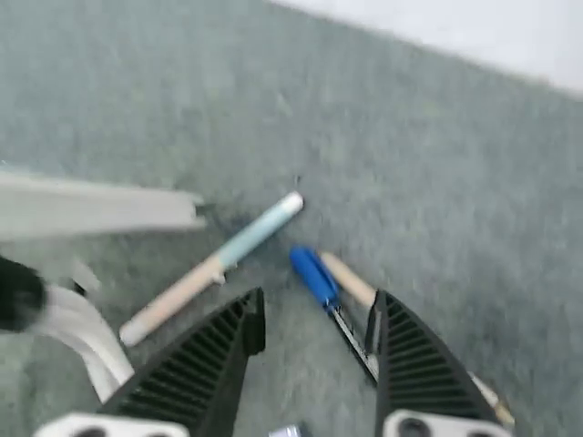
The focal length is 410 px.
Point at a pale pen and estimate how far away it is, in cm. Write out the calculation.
Position in the image: (223, 256)
Endpoints: (124, 341), (303, 198)
Apparent span = sqrt((303 - 124)**2 + (341 - 198)**2) = 229 px
Actual span ~ 14.5 cm
Depth = focal length * actual span / apparent span = 410 * 14.5 / 229 = 26.0 cm
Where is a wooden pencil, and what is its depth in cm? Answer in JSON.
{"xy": [347, 278], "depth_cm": 26.1}
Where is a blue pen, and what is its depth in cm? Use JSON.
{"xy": [313, 272], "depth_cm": 25.2}
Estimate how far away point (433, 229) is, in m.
0.280
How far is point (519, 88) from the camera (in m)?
0.335
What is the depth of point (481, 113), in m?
0.323
